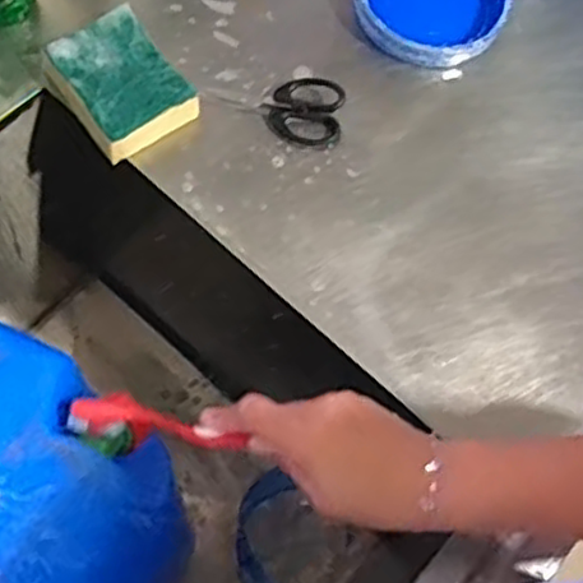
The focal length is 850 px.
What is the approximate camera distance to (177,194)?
0.608m

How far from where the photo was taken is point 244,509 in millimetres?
885

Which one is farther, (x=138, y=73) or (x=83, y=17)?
(x=83, y=17)

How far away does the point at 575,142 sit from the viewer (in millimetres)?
669

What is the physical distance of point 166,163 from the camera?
2.041ft

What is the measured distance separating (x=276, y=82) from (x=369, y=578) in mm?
483

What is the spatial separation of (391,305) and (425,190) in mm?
100

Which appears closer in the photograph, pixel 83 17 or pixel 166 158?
pixel 166 158

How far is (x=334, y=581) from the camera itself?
2.804ft

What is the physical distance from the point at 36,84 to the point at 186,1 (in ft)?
0.469

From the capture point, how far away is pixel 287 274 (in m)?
0.595

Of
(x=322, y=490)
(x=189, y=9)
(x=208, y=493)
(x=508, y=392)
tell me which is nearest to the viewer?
(x=322, y=490)

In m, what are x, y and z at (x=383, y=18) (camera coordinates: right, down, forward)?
(0.070, -0.212, 0.658)

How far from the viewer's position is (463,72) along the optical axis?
671 millimetres

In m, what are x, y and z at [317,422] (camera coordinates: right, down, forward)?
(0.014, 0.073, 0.481)

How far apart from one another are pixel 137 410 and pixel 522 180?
1.129 ft

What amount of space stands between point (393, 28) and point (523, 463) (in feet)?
1.150

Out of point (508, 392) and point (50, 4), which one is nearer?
point (508, 392)

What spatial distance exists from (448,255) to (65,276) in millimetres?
474

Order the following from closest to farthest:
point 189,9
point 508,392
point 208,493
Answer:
point 508,392
point 189,9
point 208,493

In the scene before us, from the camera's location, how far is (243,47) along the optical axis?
664 mm

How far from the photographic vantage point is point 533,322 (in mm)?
610

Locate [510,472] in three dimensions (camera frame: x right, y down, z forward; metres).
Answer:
(0.117, 0.097, 0.470)
